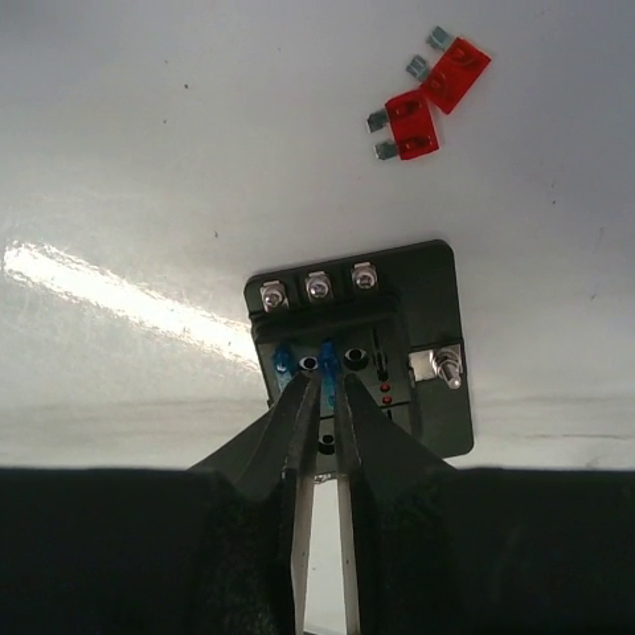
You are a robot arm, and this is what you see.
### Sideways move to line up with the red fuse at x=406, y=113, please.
Right 1.1 inches.

